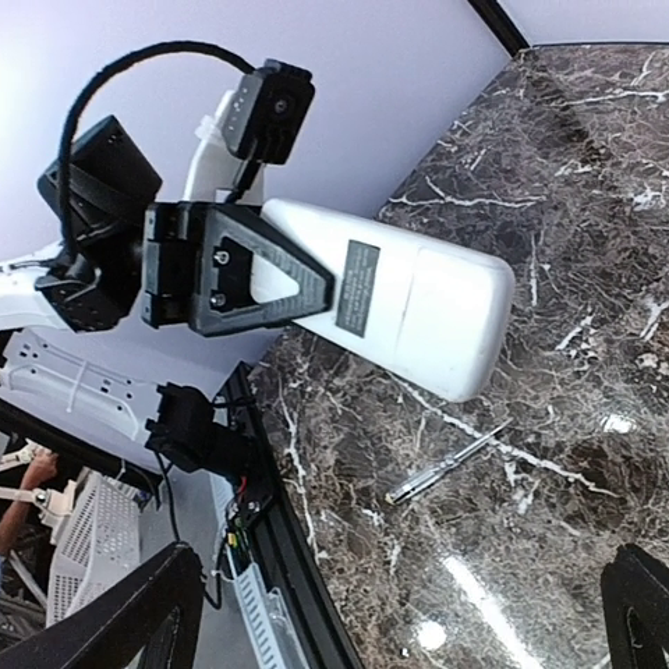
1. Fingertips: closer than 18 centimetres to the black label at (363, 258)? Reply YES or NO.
YES
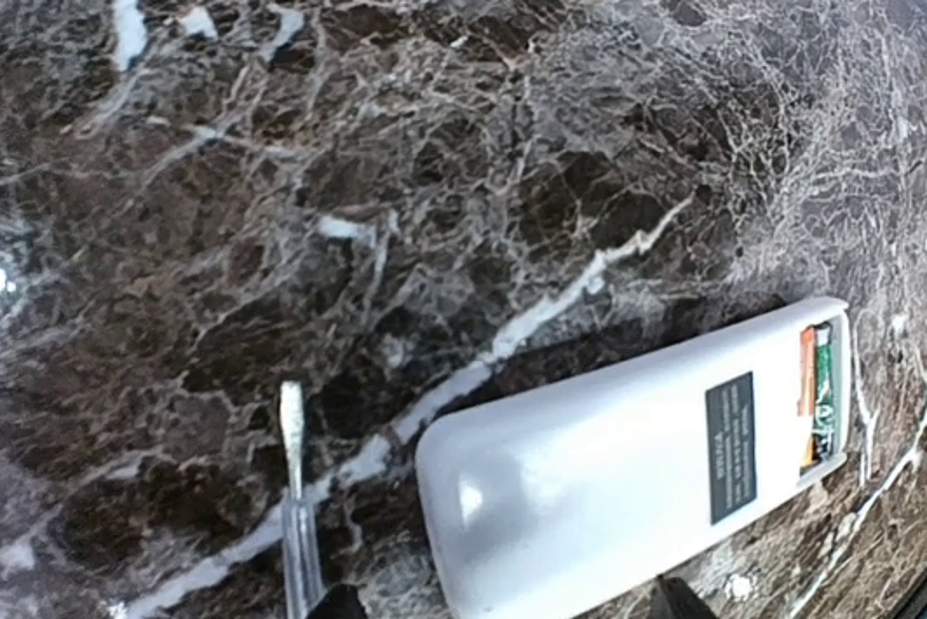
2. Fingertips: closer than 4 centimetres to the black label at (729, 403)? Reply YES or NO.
NO
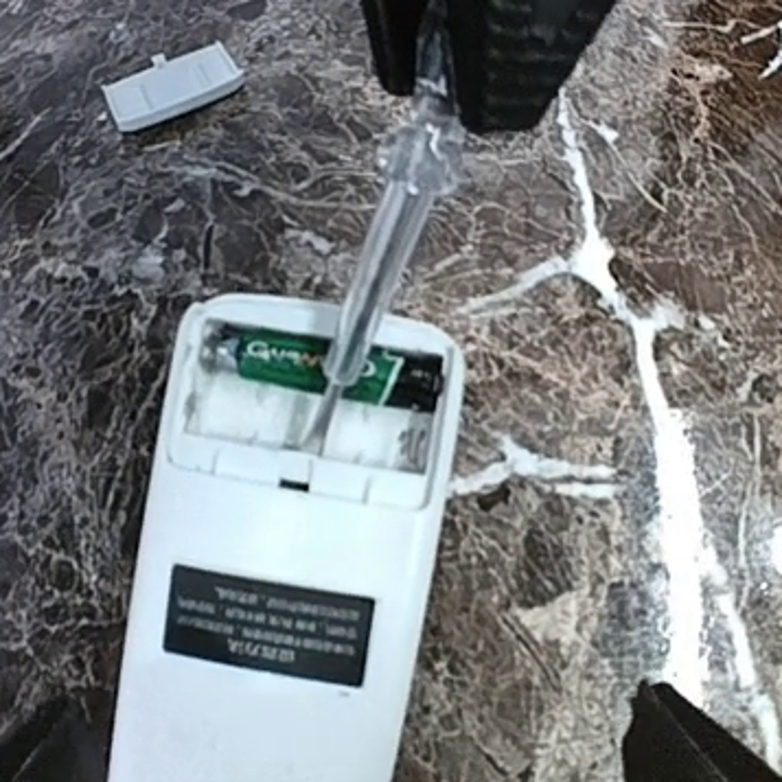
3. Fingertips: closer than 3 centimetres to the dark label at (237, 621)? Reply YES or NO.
NO
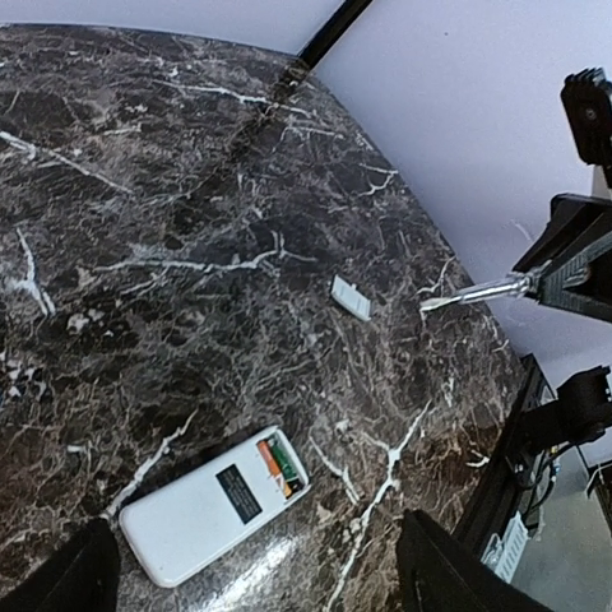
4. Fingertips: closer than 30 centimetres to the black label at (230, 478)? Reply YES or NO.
YES
